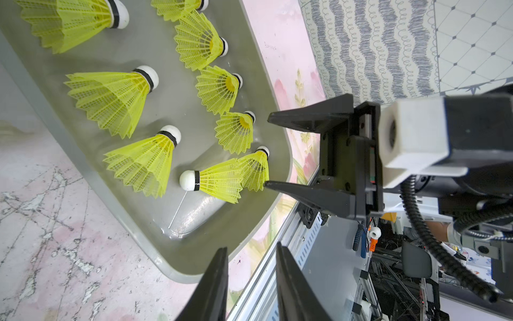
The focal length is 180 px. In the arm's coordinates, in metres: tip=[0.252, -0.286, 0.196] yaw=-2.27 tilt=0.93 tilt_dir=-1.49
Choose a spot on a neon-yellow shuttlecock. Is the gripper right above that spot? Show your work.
Neon-yellow shuttlecock: at (202, 46)
Going straight down, the gripper lands at: (155, 214)
Error right in the image ≈ 0.044 m
Error up in the image ≈ 0.224 m
Image right, in the arm's axes = (cos(yaw), sin(yaw)) = (cos(-2.27), sin(-2.27)) = (-0.644, -0.765)
Image up, in the arm's axes = (-sin(yaw), cos(yaw)) = (0.765, -0.644)
Move = error right · image right + error up · image up = 0.044 · (-0.644, -0.765) + 0.224 · (0.765, -0.644) = (0.143, -0.178) m
New position = tip + move = (0.252, -0.286) + (0.143, -0.178) = (0.395, -0.464) m
Length of the move = √(0.143² + (-0.178)²) = 0.228 m
Lined up (within 0.02 m)? 0.228 ≥ 0.02, so no
